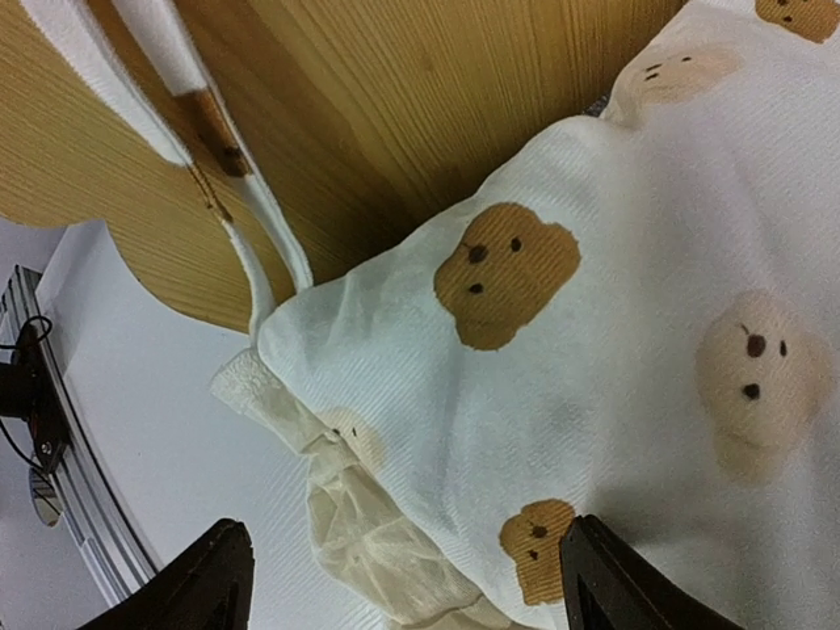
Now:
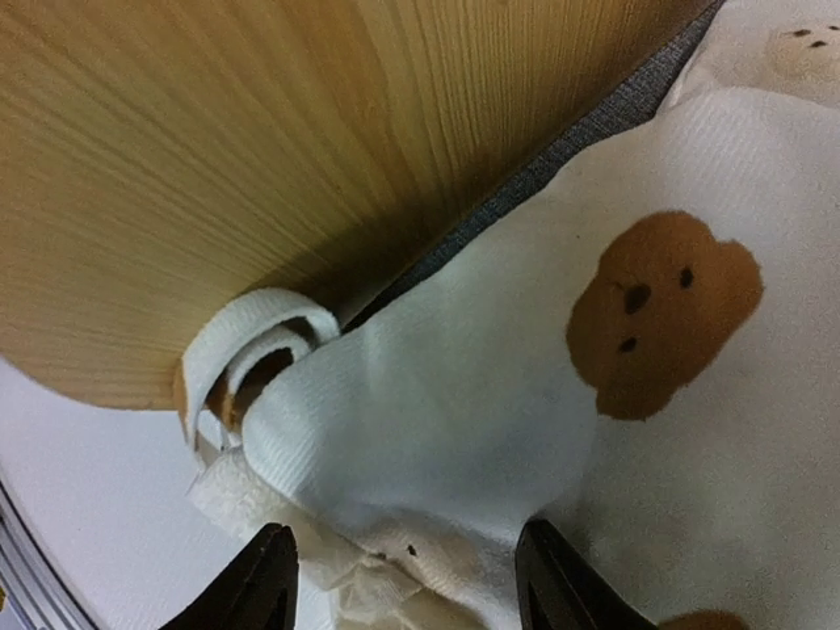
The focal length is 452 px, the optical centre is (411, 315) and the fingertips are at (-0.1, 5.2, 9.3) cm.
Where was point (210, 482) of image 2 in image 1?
[230, 370]
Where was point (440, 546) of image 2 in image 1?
[373, 436]
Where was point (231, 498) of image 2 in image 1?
[243, 381]
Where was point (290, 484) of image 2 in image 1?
[284, 372]
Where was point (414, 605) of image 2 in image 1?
[352, 479]
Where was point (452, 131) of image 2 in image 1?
[413, 152]
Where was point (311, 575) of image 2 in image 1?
[289, 439]
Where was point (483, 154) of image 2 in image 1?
[451, 166]
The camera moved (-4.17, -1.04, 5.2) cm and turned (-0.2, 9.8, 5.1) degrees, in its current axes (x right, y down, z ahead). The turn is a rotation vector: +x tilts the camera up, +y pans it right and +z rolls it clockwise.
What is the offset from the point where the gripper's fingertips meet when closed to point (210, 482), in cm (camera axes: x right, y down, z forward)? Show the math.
In image 1: (230, 370)
Lens distortion: too large to triangulate
Depth ≈ 10.1 cm
Right of the camera ≈ -5.1 cm
Down from the camera ≈ 4.2 cm
From the fingertips = (right, down, depth) − fingertips = (-5.1, 4.2, 10.1) − (-0.1, 5.2, 9.3) = (-5.0, -1.0, 0.8) cm
Between the fingers? maybe
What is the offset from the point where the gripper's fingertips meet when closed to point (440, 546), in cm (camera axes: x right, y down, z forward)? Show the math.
In image 1: (373, 436)
Lens distortion: noticeable, but triangulation still works here
Corrected for the turn = (373, 436) rotated by (0.2, -9.8, -5.1) degrees = (305, 444)
Shift in x = 305 − 440 = -135 px
Pixels from centre = 305 − 411 = -106 px
Depth = (focal length × move right − pixels from centre × move ahead) / shift = (452 × (-4.17) − (-106) × 5.2) / (-135) = (-1884.84 − (-551.2)) / (-135) = -1333.64 / (-135) = 9.9 cm
Right of the camera ≈ 0.7 cm
Down from the camera ≈ 5.5 cm
From the fingertips = (right, down, depth) − fingertips = (0.7, 5.5, 9.9) − (-0.1, 5.2, 9.3) = (0.8, 0.3, 0.6) cm
Between the fingers? yes
